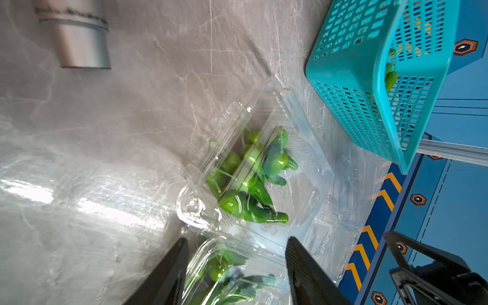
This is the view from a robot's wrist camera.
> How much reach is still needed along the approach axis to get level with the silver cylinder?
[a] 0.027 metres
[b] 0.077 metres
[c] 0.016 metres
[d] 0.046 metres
[d] 0.046 metres
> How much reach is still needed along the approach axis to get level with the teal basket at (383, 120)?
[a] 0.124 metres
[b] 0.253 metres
[a] 0.124 metres
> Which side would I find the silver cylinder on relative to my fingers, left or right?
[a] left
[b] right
[a] left
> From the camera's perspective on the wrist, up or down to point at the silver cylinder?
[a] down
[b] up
[b] up
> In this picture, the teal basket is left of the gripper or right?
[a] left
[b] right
[b] right
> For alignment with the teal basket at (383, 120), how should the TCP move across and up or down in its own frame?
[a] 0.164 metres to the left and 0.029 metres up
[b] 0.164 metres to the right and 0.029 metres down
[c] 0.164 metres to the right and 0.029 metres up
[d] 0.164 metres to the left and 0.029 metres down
[c] 0.164 metres to the right and 0.029 metres up
